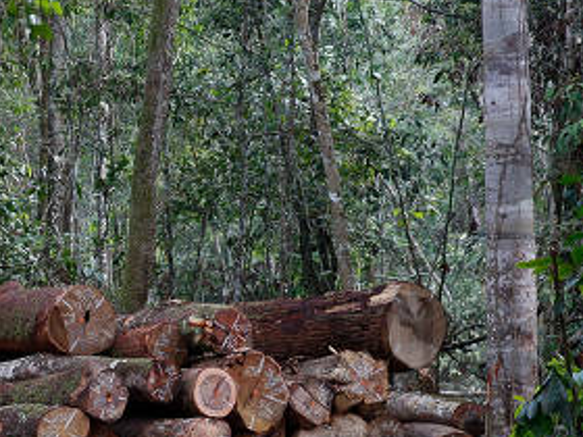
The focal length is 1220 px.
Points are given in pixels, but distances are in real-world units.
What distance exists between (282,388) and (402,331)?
1.31 meters

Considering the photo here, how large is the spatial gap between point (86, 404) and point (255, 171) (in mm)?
8760

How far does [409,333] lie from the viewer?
978 cm

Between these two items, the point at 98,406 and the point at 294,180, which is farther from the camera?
the point at 294,180

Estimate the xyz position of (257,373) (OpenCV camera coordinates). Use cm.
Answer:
(-25, 112, 876)

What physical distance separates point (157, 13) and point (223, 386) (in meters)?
5.17

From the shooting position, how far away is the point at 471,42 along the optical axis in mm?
15568

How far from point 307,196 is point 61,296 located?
6973 millimetres

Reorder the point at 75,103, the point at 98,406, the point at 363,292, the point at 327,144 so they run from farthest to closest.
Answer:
the point at 75,103, the point at 327,144, the point at 363,292, the point at 98,406

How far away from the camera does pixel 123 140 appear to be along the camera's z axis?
2383cm

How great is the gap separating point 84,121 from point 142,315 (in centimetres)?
911

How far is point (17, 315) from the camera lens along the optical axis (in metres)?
9.29

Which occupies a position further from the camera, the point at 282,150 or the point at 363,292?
the point at 282,150

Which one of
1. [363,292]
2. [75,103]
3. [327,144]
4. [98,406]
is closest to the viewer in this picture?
[98,406]

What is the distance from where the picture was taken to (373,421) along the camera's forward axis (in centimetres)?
970

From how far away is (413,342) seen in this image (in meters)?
9.81

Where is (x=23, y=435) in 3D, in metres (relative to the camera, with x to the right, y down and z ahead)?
(-1.76, 1.43, 7.82)

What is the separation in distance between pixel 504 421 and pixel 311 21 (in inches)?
338

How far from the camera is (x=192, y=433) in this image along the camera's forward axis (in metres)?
8.17

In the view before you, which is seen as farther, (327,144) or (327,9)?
(327,9)

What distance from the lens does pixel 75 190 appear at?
2015 cm

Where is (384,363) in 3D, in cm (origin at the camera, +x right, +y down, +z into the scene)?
(73, 115, 971)

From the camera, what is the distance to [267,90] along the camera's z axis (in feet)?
52.1
